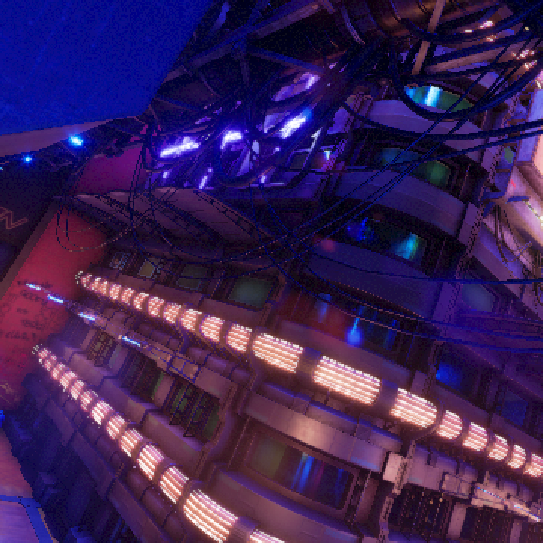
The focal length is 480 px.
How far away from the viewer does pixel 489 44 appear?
668 centimetres

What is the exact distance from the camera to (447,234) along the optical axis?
15.8 m

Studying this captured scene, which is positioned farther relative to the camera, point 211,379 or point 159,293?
point 159,293

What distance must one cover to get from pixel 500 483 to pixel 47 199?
98.1 feet

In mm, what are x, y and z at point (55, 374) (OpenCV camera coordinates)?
(-10856, 5032, 27211)

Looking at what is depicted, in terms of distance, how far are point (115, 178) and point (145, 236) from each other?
24.4 feet

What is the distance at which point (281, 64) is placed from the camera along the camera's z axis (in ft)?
29.6

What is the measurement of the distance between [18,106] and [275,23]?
15.6 feet

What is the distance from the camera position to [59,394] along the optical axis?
27.6 m

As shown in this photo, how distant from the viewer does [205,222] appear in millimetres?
19748

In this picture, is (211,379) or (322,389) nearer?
(322,389)

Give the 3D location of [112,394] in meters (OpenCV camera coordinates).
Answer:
(-6.65, 5.08, 22.66)

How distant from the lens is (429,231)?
16.0 m

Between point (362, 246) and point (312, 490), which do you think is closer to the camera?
point (312, 490)

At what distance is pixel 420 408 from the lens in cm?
1434

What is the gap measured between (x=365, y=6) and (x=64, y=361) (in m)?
25.5

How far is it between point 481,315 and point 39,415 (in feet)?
80.8

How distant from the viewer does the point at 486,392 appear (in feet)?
60.0

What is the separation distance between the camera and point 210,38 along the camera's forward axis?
11.1m

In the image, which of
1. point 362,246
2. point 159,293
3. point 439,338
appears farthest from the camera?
point 159,293

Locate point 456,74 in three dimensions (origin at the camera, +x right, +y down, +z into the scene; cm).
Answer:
(262, -279, 627)

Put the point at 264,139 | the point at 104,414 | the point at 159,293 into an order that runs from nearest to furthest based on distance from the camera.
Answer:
the point at 264,139 < the point at 104,414 < the point at 159,293

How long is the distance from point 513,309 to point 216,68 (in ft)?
51.1
